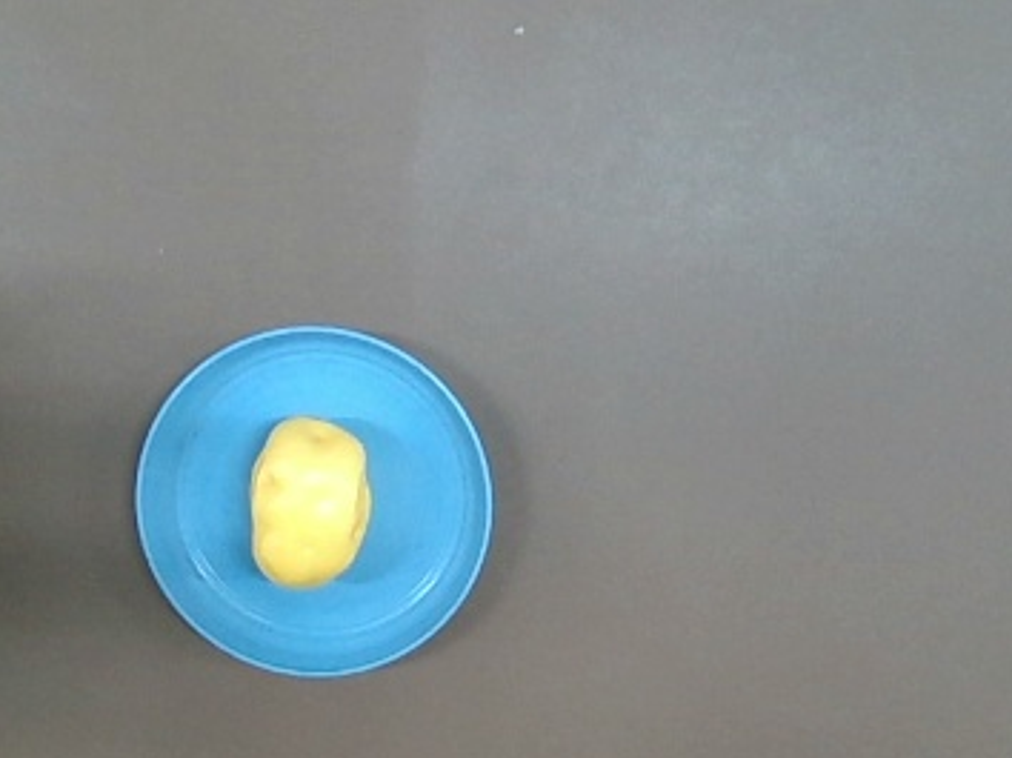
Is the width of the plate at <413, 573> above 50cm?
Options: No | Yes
No
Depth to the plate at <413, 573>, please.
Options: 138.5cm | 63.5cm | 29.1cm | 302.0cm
63.5cm
